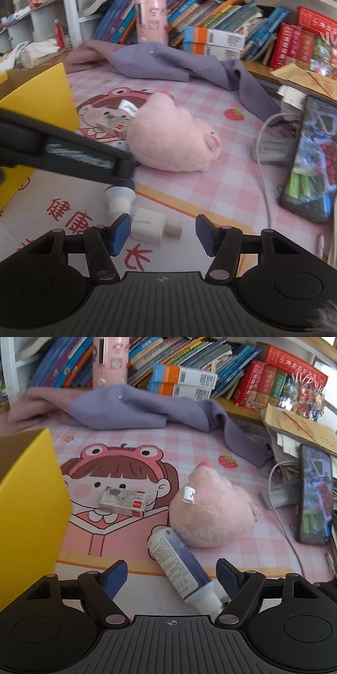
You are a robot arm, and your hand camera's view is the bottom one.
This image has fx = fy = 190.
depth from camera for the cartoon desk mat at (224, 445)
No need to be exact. about 36 centimetres
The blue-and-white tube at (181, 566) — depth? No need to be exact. about 17 centimetres
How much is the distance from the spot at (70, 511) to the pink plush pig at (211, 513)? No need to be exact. about 17 centimetres
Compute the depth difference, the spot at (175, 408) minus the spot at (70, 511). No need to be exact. about 13 centimetres
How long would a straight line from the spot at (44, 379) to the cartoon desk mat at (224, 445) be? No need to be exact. about 55 centimetres
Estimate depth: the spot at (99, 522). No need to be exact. about 22 centimetres
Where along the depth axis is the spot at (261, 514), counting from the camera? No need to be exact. about 26 centimetres
